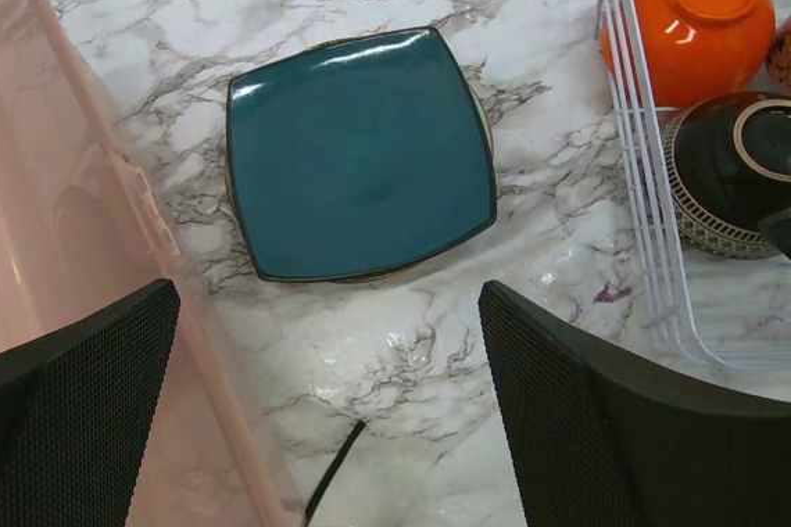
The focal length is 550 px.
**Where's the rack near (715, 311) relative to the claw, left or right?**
right

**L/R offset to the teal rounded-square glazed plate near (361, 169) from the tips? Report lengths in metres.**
0.014 to the right

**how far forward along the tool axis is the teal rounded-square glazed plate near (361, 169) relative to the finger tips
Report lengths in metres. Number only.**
0.202

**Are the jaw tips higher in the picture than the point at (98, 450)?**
yes

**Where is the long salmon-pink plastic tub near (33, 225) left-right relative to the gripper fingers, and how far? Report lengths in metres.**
0.130 to the left

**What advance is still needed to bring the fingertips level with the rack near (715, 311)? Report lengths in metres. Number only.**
0.108

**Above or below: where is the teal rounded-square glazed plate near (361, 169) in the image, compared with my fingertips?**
above

